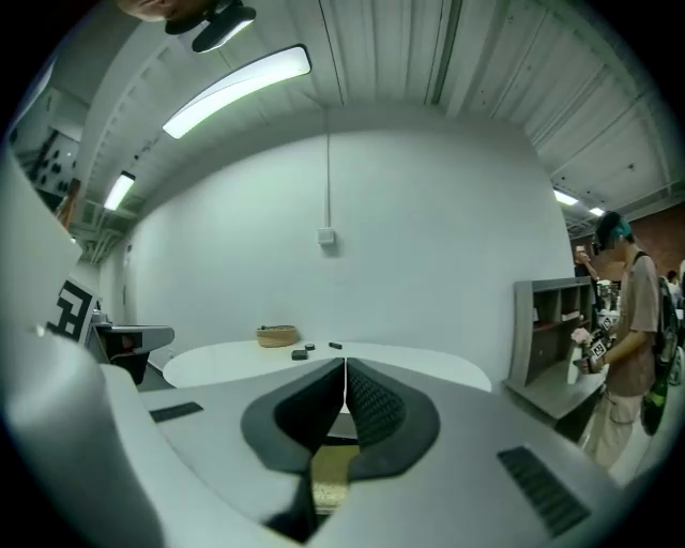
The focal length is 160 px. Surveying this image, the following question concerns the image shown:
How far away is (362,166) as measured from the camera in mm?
897

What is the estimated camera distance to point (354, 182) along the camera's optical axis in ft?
2.937

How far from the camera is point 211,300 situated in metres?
0.997

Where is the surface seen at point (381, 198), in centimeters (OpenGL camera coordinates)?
(20.7, 45.3, -86.4)

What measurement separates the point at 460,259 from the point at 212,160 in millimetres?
2280

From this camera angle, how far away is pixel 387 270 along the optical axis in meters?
0.831

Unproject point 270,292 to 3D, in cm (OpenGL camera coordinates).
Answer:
(-45.3, -9.3, -92.2)

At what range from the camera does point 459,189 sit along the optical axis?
800mm

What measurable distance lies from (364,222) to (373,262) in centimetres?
23.5

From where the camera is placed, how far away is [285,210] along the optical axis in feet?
3.109

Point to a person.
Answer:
[630, 320]

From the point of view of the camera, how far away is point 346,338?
0.836 metres

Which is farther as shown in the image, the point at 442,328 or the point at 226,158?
the point at 226,158

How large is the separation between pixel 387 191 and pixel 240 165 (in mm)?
1226

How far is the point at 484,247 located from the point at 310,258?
3.304ft

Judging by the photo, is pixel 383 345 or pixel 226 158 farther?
pixel 226 158

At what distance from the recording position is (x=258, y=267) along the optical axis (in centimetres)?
94.7
